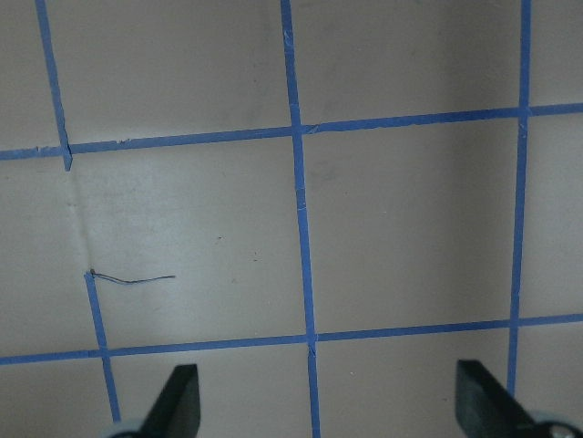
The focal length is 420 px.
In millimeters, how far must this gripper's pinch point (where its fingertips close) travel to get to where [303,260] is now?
321

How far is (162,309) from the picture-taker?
1.614ft

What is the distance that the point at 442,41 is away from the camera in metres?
0.429

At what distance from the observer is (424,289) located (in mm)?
489

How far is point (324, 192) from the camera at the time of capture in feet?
1.519

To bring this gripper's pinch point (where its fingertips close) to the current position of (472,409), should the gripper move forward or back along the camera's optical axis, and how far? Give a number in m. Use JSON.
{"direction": "back", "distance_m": 0.028}

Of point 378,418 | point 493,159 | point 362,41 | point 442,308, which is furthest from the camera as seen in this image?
point 378,418

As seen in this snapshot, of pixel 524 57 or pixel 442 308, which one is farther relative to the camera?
pixel 442 308

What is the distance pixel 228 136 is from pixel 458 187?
10.12 inches

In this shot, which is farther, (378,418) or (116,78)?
(378,418)

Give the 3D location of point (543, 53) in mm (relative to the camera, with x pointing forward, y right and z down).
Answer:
(432, 254, -168)

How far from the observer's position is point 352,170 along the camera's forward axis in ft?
1.501

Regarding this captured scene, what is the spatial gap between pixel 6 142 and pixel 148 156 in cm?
15.2

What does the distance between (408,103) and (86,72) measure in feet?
1.099

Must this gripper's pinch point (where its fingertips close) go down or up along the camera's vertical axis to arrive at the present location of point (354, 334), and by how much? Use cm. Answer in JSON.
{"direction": "down", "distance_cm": 8.1}

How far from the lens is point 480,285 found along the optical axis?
488 mm

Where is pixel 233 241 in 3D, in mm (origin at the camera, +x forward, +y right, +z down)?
(474, -71, 28)

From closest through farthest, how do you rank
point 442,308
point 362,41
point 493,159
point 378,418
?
1. point 362,41
2. point 493,159
3. point 442,308
4. point 378,418

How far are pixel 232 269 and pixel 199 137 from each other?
0.152 m

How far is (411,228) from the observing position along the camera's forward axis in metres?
0.473

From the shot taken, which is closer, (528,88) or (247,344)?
(528,88)

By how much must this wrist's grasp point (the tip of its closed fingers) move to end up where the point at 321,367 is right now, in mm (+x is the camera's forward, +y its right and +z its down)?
(351, 18, 123)

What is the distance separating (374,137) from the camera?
45.0 centimetres

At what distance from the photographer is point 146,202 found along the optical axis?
46.3cm

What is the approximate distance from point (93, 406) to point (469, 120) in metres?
0.556

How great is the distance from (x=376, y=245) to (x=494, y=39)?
0.246m

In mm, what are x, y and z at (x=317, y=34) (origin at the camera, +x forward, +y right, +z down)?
(426, 21, -184)
